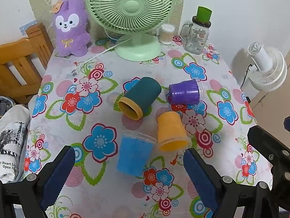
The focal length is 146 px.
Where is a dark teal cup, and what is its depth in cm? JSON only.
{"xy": [140, 98], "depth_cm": 33.4}
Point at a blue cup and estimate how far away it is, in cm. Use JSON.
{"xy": [134, 154], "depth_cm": 26.1}
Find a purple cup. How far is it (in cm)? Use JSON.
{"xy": [184, 91], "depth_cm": 34.1}
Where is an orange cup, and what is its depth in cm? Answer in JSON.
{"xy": [172, 133], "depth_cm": 27.3}
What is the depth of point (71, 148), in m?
0.108
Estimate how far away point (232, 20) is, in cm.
48.8
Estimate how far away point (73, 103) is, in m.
0.394
